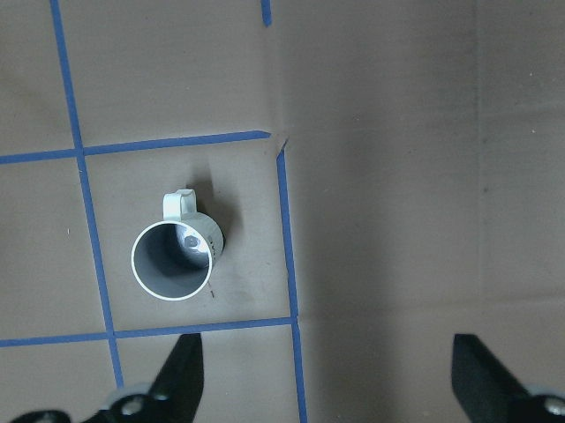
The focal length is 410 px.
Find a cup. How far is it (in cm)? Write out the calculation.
Position in the image: (175, 253)
Edge pixels: (150, 293), (202, 213)
Apparent size = √((202 − 150)² + (293 − 213)²) = 95 px
Real size ≈ 10.7 cm
Distance = focal length × real size / apparent size = 410 × 10.7 / 95 = 46.2 cm
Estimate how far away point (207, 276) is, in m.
0.420
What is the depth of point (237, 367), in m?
0.541
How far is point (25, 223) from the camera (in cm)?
50.8
